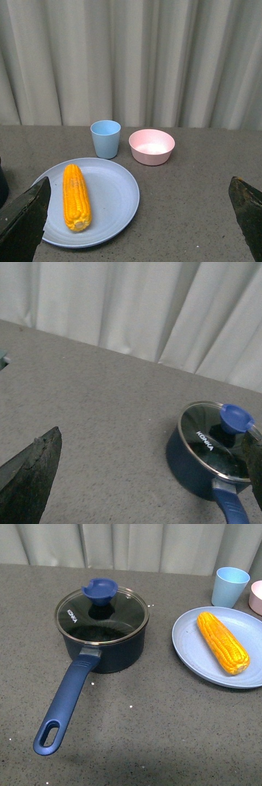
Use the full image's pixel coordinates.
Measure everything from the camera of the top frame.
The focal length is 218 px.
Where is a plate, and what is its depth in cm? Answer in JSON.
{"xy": [112, 197], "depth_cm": 45.4}
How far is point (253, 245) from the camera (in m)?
0.084
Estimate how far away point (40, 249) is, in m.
0.361
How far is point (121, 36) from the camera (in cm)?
61.3
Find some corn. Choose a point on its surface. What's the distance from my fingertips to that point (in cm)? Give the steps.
Where the fingertips would meet: at (134, 182), depth ≈ 10.0 cm
Corn: at (76, 197), depth ≈ 39.5 cm
Ahead = object depth - fingertip depth = 39.5 - 10.0 = 29.5 cm
Right of the fingertips ≈ -8.2 cm
Down from the fingertips ≈ 9.4 cm
Straight-line distance = √(ahead² + right² + down²) = √(29.5² + (-8.2)² + 9.4²) = 32.0 cm
